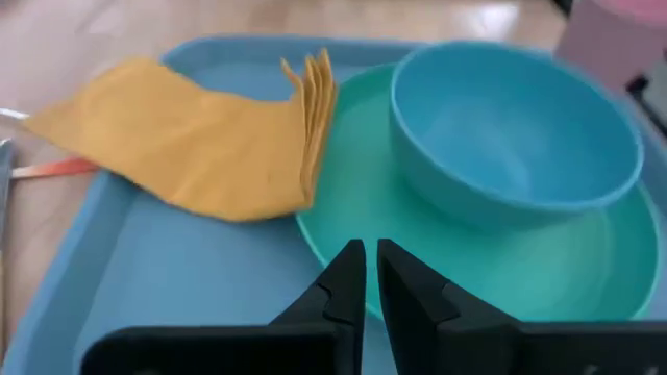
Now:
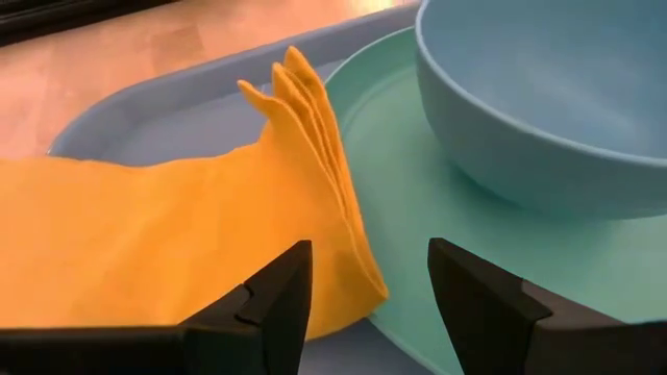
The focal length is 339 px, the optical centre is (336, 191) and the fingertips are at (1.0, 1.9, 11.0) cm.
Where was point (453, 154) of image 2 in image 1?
[401, 170]
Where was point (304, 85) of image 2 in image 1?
[320, 76]
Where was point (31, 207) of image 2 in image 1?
[138, 91]
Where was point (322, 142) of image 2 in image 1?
[312, 113]
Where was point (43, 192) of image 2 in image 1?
[148, 84]
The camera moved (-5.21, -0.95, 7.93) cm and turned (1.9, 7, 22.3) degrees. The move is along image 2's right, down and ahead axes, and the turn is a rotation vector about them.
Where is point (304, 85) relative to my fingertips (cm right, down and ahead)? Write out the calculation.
Match in image 1: (320, 76)
Lens distortion: small
Without the rotation = (320, 76) rotated by (-1.9, -7, -22.3) degrees = (238, 109)
Parallax in x = 238 − 304 = -66 px
Pixels from centre = 238 − 336 = -98 px
Depth = (focal length × move right − pixels from centre × move ahead) / parallax = (339 × (-5.21) − (-98) × 7.93) / (-66) = (-1766.19 − (-777.14)) / (-66) = -989.05 / (-66) = 15.0 cm
Right of the camera = (x − centre x) × depth / focal length = (304 − 336) × 15.0 / 339 = -1.4 cm
Down from the camera = (y − centre y) × depth / focal length = (85 − 191) × 15.0 / 339 = -4.7 cm
Offset = (right, down, depth) − fingertips = (-1.4, -4.7, 15.0) − (1.0, 1.9, 11.0) = (-2.4, -6.6, 4.0) cm
If I closed now, would that point be between the fingertips? no
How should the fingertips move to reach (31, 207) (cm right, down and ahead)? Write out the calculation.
Match in image 1: (138, 91)
Lens distortion: small
Without the rotation = (138, 91) rotated by (-1.9, -7, -22.3) degrees = (56, 192)
Parallax in x = 56 − 31 = 25 px
Pixels from centre = 56 − 336 = -280 px
Depth = (focal length × move right − pixels from centre × move ahead) / parallax = (339 × (-5.21) − (-280) × 7.93) / 25 = (-1766.19 − (-2220.4)) / 25 = 454.21 / 25 = 18.2 cm
Right of the camera ≈ -16.6 cm
Down from the camera ≈ 0.9 cm
Offset = (right, down, depth) − fingertips = (-16.6, 0.9, 18.2) − (1.0, 1.9, 11.0) = (-17.6, -1.0, 7.2) cm
If I closed now, would that point be between the fingertips? no
